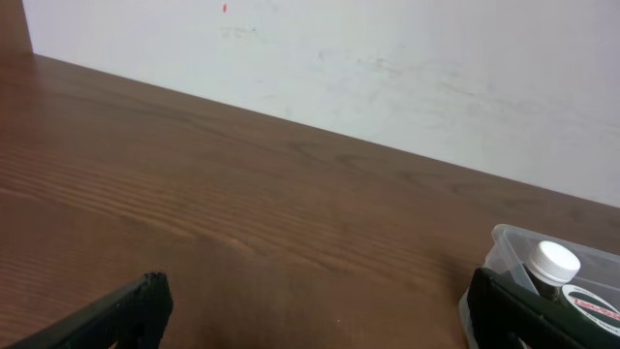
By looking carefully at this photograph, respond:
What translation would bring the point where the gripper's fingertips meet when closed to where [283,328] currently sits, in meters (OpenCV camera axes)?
(-0.023, 0.095, 0.169)

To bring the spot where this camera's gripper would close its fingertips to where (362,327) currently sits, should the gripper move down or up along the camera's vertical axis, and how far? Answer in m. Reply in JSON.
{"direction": "down", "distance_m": 0.104}

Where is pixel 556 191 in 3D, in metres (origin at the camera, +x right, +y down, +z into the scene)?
(0.511, 0.034, 0.650)

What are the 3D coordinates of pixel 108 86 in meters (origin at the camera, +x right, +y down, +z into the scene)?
(-0.375, -0.162, 0.572)

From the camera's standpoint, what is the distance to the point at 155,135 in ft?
1.542

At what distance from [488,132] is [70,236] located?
0.662 metres

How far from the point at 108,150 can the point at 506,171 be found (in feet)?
2.310

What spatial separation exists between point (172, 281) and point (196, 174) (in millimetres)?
169

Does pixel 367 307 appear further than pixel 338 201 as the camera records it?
No

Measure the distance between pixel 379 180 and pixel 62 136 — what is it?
1.500 ft

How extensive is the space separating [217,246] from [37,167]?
235 millimetres

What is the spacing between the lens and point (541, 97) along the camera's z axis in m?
0.564

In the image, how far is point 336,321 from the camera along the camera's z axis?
28.2 cm

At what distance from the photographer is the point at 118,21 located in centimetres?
57.8

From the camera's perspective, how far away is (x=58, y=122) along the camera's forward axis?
43.9cm

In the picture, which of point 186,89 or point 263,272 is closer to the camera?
point 263,272

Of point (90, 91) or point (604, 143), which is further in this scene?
point (604, 143)

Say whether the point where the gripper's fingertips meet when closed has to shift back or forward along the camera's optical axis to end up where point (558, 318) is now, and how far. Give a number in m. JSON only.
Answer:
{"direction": "back", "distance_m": 0.032}

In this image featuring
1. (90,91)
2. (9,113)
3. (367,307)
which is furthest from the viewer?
(90,91)

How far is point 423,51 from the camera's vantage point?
1.796 ft

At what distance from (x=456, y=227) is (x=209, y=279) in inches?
13.67

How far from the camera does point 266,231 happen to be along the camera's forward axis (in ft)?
1.170

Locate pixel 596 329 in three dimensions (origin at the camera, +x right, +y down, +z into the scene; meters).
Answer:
(0.055, 0.030, 0.060)

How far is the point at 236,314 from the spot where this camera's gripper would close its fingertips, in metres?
0.199

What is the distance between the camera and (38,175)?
34.4 centimetres

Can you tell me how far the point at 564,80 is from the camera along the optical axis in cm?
54.7

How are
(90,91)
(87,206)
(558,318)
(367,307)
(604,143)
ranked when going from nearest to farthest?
1. (558,318)
2. (367,307)
3. (87,206)
4. (90,91)
5. (604,143)
